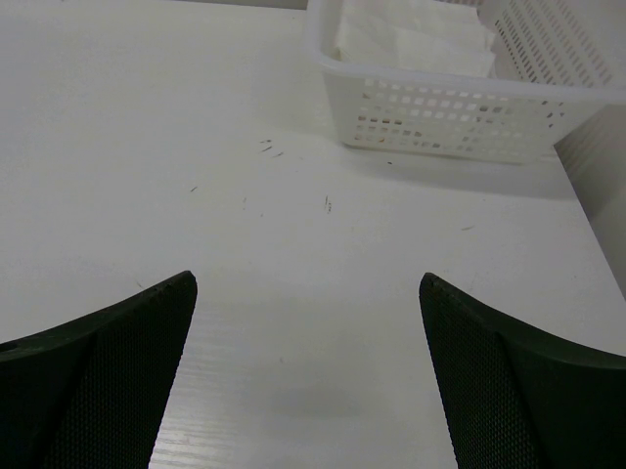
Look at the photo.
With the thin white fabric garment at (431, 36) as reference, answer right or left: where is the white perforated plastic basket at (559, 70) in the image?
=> right
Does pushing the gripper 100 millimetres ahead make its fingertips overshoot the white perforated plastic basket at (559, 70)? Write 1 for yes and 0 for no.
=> 0
